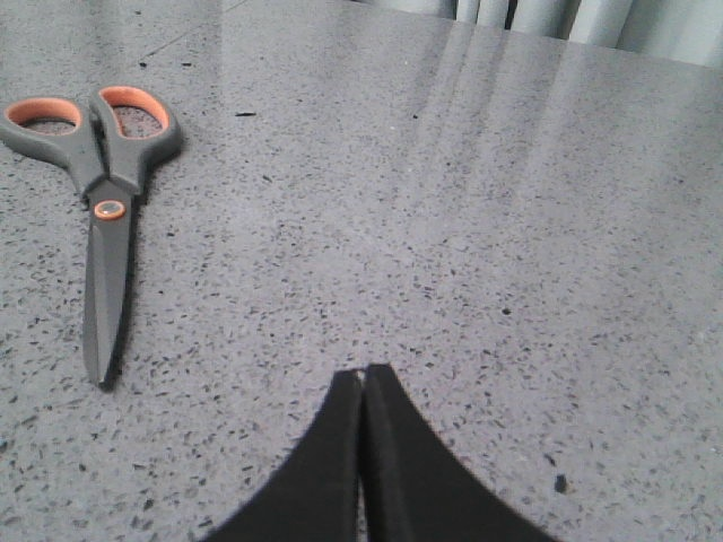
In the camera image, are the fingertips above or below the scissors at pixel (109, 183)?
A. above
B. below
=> B.
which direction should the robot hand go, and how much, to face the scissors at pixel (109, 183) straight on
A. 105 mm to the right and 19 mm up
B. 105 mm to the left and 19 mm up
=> B.
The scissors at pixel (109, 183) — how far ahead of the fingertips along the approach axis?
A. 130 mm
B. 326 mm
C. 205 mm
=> A.
